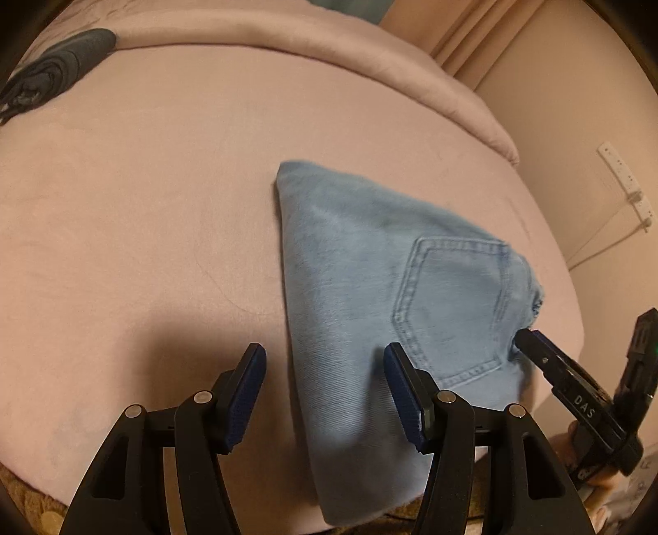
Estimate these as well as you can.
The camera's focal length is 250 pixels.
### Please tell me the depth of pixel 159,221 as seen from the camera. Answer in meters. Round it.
Around 0.14m

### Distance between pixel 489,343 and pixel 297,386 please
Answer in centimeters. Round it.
Around 14cm

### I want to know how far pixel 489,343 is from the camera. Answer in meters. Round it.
Around 0.16m

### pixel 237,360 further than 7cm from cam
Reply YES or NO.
YES

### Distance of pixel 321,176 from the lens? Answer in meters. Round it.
Around 0.15m

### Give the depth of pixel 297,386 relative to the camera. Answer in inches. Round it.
Around 5in

